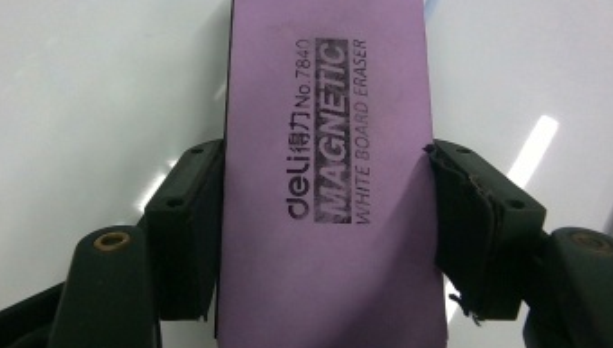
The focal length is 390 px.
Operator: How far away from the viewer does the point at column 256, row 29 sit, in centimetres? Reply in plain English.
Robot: Seen from the camera, the point at column 256, row 29 lies at a depth of 8.6 centimetres.
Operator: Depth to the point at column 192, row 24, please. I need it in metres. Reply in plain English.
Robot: Seen from the camera, the point at column 192, row 24 lies at a depth of 0.129 metres.
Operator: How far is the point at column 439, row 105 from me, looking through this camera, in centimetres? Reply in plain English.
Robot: The point at column 439, row 105 lies at roughly 12.6 centimetres from the camera.
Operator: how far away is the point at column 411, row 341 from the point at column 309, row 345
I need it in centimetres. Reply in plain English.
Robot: In the real scene, the point at column 309, row 345 and the point at column 411, row 341 are separated by 2.0 centimetres, point to point.
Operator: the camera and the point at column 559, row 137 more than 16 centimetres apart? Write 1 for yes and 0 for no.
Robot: 0
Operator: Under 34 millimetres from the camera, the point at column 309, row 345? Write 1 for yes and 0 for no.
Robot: 0
